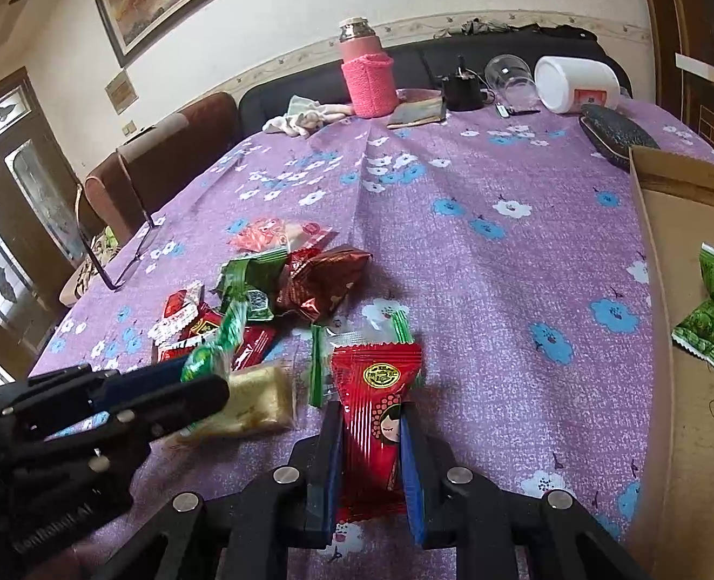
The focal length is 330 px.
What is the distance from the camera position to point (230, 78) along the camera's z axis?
157.9cm

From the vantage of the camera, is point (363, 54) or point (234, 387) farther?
point (363, 54)

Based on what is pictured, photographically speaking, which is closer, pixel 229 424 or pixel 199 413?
pixel 199 413

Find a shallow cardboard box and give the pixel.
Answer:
(696, 465)

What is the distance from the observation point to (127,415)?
93mm

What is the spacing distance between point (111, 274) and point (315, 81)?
4.550 feet

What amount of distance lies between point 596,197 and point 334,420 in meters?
0.250

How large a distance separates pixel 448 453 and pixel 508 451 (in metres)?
0.040

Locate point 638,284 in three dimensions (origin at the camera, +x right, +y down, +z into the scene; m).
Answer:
(0.161, -0.008, 0.140)

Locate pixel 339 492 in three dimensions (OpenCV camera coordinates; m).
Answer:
(-0.006, 0.062, 0.088)

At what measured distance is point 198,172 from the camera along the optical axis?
1.478 m

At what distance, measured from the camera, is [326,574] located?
91 millimetres

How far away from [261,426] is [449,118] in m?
0.446

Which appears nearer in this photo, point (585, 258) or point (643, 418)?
point (643, 418)

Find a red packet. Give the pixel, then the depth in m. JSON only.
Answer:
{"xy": [372, 384], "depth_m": 0.116}

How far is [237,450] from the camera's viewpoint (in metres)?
0.143

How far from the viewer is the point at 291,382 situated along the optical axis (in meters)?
0.163

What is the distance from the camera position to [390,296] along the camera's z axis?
0.190m

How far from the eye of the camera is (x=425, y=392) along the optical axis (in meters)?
0.139
